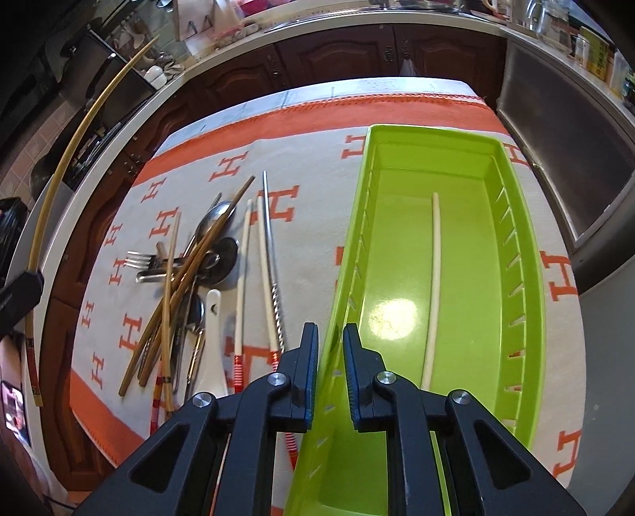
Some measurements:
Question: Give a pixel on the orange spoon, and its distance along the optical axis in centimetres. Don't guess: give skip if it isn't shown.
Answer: skip

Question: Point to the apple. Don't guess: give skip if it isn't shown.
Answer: skip

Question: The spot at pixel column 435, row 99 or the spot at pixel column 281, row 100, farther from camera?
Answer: the spot at pixel column 281, row 100

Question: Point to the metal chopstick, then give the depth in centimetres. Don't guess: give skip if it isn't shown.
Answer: column 269, row 237, 20.8 centimetres

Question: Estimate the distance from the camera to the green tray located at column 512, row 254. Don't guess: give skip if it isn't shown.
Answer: It's roughly 13.4 centimetres from the lens.

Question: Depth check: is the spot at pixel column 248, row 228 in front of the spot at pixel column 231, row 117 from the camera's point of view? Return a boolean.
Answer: true

